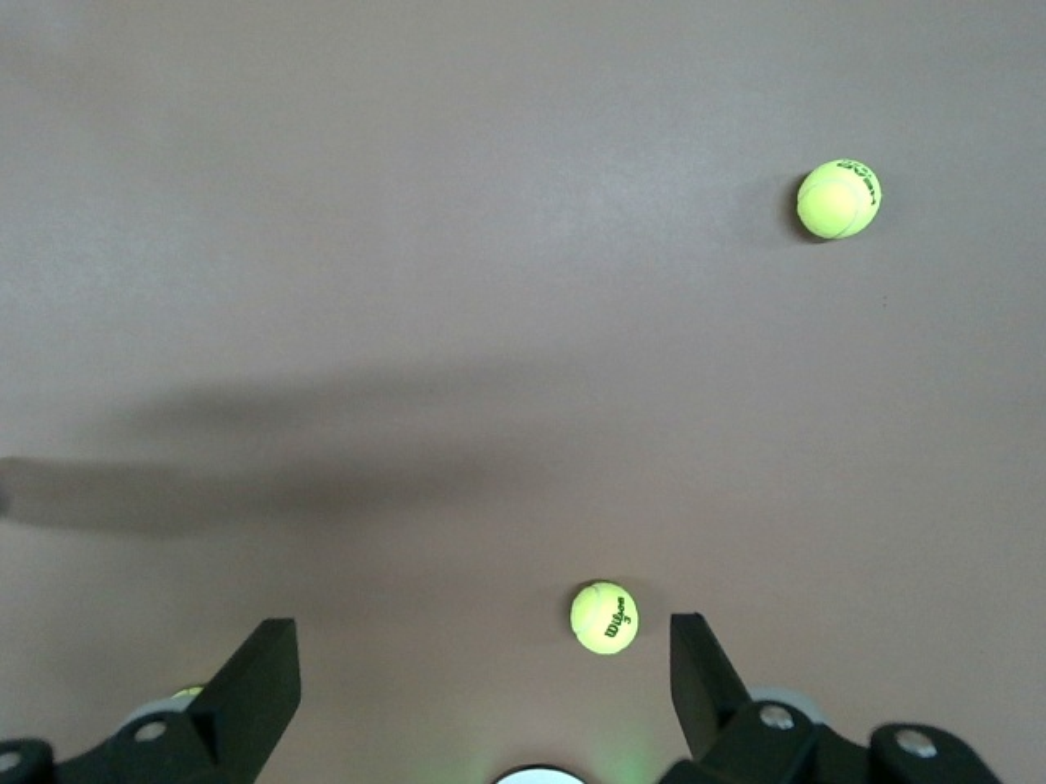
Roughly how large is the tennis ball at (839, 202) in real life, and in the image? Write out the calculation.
Real size ~ 6.4 cm
Opposite edges: (839, 160), (839, 237)
Size in the image = 237 - 160 = 77 px
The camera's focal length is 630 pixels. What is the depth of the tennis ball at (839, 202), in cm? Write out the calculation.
Depth = focal length * real size / size in the image = 630 * 6.4 / 77 = 52.4 cm
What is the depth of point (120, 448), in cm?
65.3
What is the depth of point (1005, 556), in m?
0.65
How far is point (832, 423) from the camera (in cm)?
62.5
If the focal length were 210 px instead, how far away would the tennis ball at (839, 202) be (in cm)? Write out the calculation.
Depth = focal length * real size / size in the image = 210 * 6.4 / 77 = 17.5 cm
